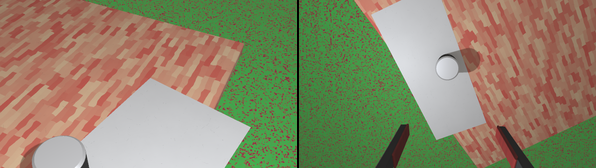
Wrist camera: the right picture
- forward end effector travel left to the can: 27 cm
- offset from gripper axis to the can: 1 cm left; 1 cm up
